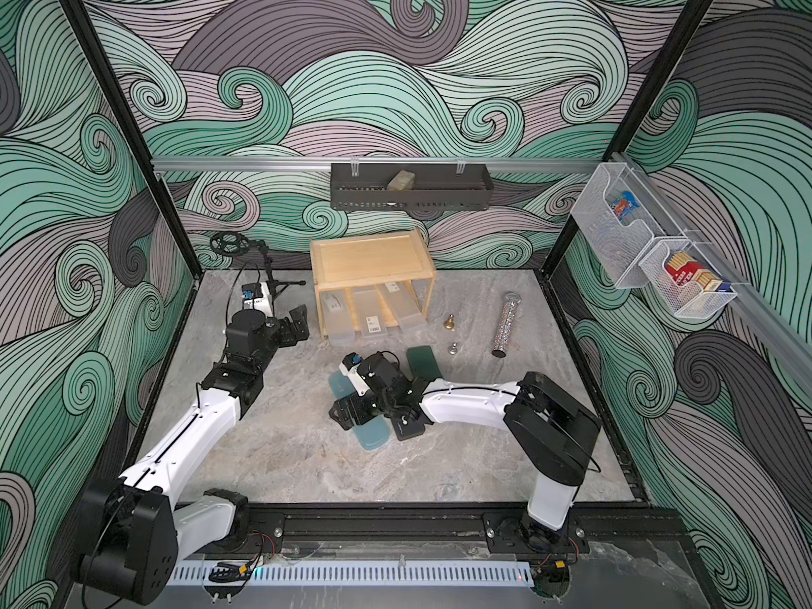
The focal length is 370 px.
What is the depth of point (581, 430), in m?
0.489
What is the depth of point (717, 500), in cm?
69.6
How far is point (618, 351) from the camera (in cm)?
95.8
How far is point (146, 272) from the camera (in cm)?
100.2
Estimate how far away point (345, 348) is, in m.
1.038
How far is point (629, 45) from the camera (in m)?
0.780
